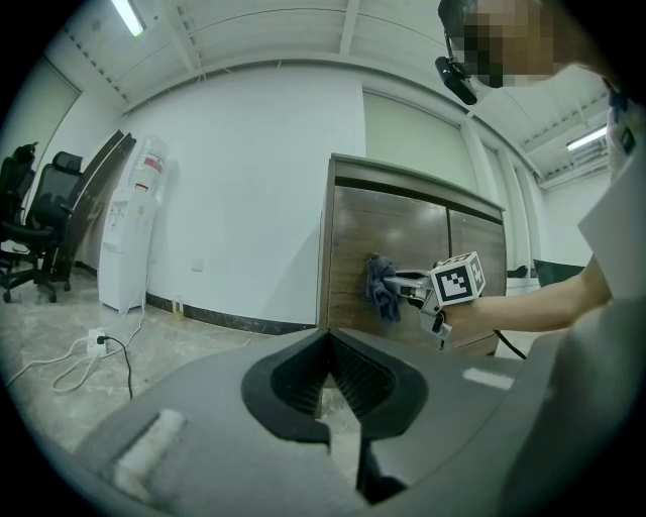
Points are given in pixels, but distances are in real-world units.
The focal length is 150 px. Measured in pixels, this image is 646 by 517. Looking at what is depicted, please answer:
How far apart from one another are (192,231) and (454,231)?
1.352 m

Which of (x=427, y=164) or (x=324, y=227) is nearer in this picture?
(x=324, y=227)

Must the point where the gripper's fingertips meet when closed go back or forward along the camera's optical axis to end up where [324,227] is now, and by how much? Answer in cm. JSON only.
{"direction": "forward", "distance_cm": 23.7}

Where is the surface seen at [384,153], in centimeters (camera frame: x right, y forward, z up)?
(51.7, 112.9, 86.3)

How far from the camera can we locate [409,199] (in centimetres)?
37.6

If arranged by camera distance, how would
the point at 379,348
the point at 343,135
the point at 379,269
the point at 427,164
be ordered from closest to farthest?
the point at 379,348
the point at 379,269
the point at 343,135
the point at 427,164

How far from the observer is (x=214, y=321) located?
79.7 centimetres

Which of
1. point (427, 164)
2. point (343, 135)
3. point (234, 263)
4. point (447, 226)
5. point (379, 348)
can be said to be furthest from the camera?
point (427, 164)

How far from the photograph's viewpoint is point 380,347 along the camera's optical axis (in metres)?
0.075

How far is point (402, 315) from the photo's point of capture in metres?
0.351

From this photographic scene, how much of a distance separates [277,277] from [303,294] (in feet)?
0.591

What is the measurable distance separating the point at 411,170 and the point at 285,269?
0.752 meters

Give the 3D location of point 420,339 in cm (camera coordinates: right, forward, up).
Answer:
(27.0, 35.1, -24.2)

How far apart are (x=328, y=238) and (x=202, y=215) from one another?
3.191 feet

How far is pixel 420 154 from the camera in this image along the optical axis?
1.173m

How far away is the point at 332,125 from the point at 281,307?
4.377 feet

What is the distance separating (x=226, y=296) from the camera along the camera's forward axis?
2.673 feet

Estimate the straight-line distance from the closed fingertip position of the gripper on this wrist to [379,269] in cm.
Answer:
23.8

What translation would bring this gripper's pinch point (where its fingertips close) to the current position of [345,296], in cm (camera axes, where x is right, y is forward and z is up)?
(4.1, 23.0, -4.5)

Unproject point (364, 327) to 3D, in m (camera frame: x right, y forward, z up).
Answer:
(0.098, 0.339, -0.179)

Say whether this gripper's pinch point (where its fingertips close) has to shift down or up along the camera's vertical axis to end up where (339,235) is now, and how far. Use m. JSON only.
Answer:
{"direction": "up", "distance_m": 0.095}

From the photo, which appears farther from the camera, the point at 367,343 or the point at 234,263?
the point at 234,263

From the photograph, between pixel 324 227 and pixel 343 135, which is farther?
pixel 343 135

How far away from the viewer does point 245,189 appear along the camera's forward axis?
0.867 metres

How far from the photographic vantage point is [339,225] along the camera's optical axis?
35.0 centimetres

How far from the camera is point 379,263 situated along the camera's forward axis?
1.051 ft

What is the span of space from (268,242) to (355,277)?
2.153 ft
